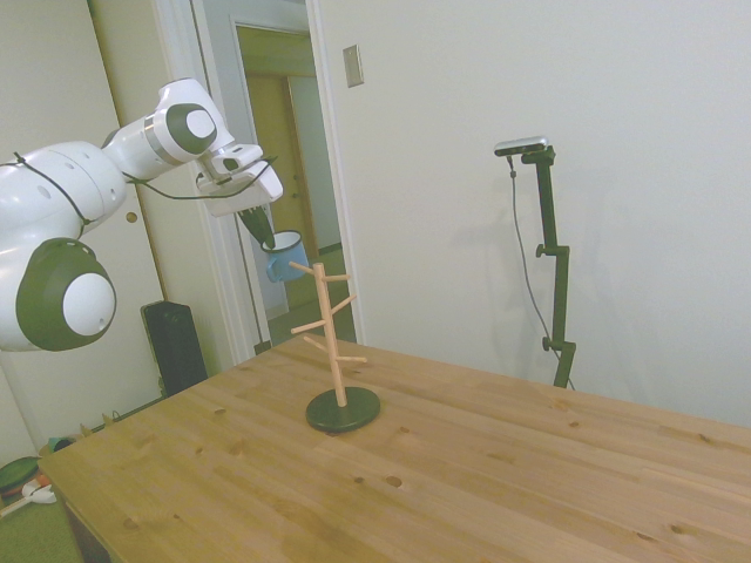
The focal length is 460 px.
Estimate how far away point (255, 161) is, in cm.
86.4
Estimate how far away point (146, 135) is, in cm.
76.1
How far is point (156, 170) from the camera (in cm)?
80.8
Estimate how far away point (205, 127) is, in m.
0.80
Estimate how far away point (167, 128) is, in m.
0.75
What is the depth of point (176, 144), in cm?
75.7
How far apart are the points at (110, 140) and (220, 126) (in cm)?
18.3
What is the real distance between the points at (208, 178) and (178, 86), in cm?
16.6
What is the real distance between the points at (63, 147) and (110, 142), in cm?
23.5
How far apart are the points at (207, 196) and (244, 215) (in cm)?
9.0
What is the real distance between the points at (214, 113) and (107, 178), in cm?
31.6
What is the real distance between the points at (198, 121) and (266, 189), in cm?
16.0
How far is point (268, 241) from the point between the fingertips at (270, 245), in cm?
2.1
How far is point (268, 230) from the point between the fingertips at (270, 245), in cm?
3.7
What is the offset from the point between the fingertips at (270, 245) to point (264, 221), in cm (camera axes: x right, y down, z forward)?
-0.5, -4.8, -3.1
